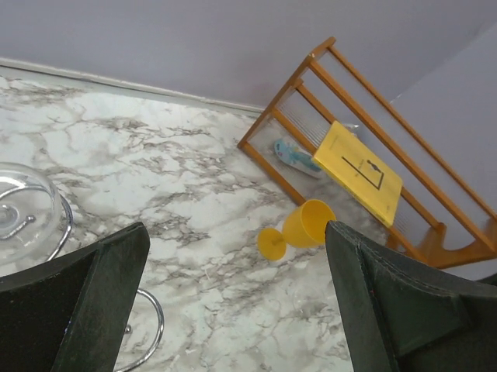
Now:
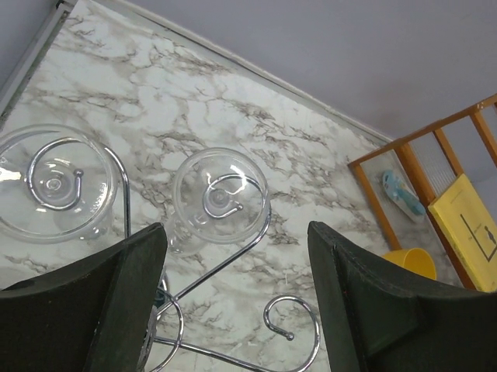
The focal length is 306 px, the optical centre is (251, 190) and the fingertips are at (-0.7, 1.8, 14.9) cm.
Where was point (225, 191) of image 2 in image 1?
[9, 206]
